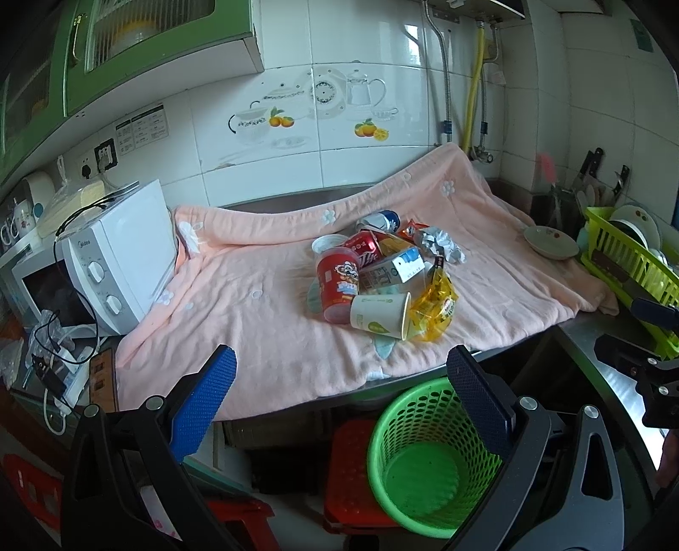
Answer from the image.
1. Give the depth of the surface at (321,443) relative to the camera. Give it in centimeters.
79 cm
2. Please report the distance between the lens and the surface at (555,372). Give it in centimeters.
41 cm
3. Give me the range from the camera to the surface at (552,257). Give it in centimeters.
53 cm
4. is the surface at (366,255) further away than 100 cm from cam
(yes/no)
no
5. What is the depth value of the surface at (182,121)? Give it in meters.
0.50 m
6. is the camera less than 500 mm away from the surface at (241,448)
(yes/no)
no
